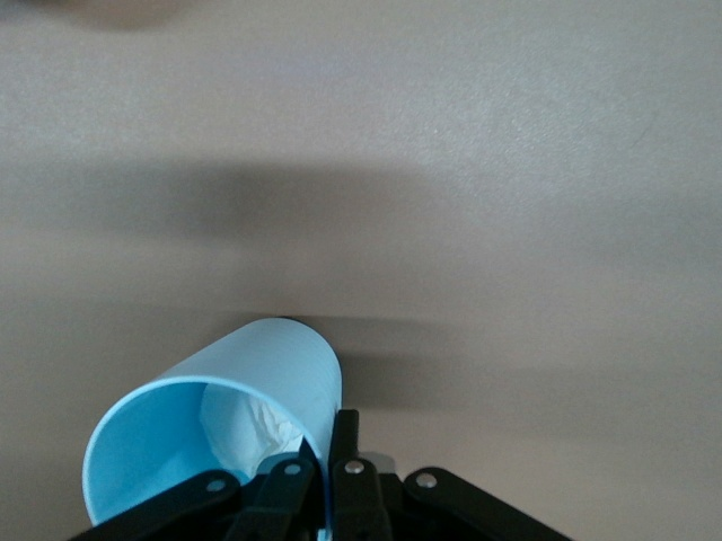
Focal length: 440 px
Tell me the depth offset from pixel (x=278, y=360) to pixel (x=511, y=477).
6.5 cm

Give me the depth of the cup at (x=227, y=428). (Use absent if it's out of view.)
19.4 cm

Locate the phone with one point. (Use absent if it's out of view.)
absent

